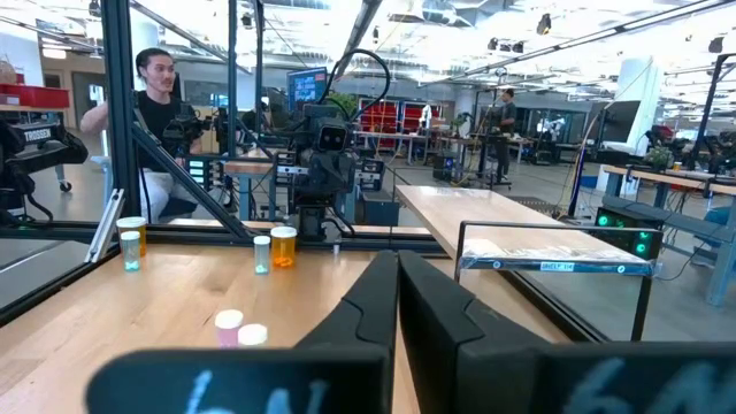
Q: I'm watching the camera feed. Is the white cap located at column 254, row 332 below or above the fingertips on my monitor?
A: below
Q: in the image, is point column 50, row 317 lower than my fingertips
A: yes
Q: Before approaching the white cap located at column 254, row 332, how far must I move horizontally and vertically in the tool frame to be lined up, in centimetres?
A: 12.0 cm to the left, 18.5 cm down
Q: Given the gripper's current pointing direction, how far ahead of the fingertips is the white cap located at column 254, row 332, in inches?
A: 7.6 in
